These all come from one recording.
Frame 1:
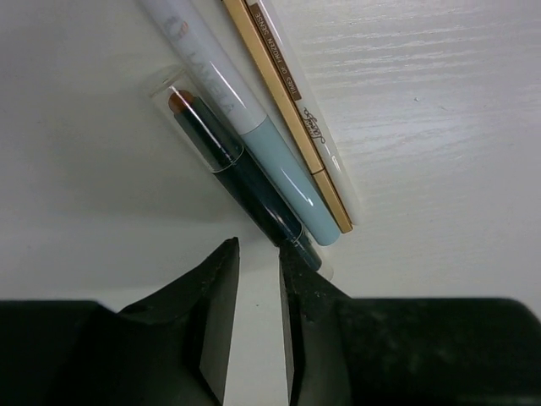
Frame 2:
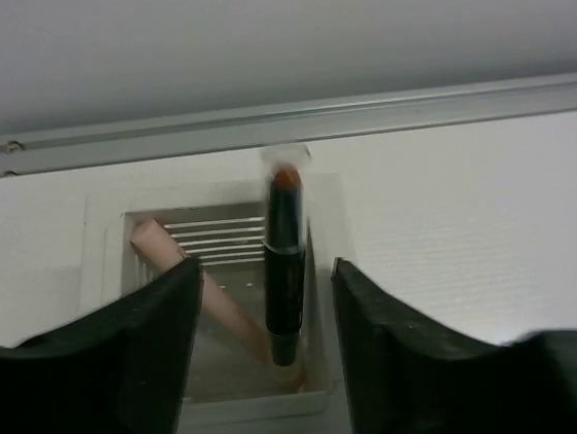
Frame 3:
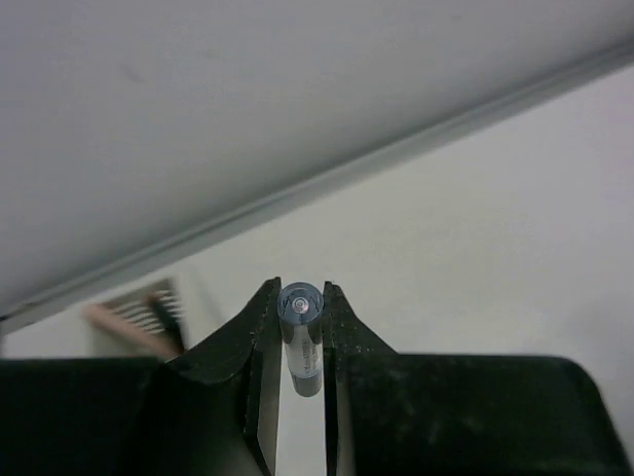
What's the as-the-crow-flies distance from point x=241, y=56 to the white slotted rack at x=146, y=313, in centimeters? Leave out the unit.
27.5
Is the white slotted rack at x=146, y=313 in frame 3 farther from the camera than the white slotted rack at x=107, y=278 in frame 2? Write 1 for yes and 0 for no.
1
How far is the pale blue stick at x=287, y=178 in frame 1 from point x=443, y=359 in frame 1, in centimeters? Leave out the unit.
11.0
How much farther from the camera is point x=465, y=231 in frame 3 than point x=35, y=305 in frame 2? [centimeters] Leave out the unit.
22.0
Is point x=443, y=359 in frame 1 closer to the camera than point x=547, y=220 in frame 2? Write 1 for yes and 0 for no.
1
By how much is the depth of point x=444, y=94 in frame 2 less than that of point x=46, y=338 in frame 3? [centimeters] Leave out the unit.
11.1
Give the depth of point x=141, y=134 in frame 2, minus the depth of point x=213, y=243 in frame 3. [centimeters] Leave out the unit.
-18.6
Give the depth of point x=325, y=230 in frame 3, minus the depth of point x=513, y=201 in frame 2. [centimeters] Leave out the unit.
20.1
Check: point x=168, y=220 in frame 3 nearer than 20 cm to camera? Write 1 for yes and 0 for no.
0
